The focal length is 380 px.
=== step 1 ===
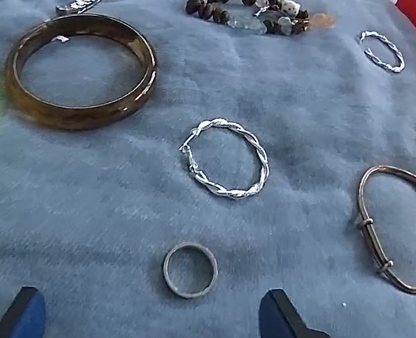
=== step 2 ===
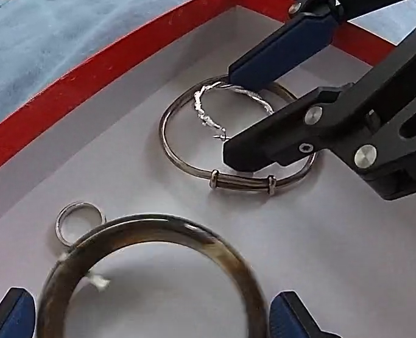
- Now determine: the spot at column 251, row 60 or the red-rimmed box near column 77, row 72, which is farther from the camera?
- The spot at column 251, row 60.
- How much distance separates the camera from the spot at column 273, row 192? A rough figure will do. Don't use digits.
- Fifteen centimetres.
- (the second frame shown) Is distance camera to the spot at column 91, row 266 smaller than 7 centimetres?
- No.
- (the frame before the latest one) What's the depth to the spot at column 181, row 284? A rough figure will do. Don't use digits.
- Thirteen centimetres.
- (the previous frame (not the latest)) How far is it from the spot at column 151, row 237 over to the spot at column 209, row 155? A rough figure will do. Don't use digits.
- Five centimetres.
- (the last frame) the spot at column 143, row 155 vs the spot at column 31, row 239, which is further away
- The spot at column 143, row 155.
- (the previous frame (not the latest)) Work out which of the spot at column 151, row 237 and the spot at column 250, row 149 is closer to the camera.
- The spot at column 151, row 237.
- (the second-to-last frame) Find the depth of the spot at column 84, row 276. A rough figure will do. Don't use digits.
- Twelve centimetres.
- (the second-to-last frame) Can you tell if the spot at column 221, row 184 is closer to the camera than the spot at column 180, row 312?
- No.
